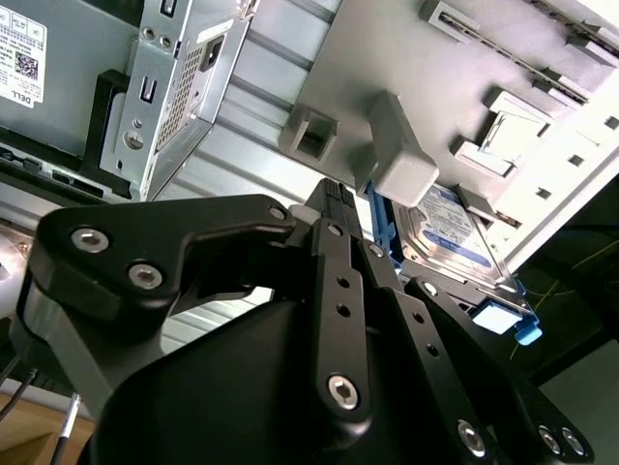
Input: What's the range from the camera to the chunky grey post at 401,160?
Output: 0.208 metres
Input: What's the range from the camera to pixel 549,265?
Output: 1.338 metres
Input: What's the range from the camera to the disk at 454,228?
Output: 0.294 metres
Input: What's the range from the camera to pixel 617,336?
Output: 1.209 metres
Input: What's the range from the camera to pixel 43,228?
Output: 0.070 metres
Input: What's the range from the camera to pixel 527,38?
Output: 0.292 metres
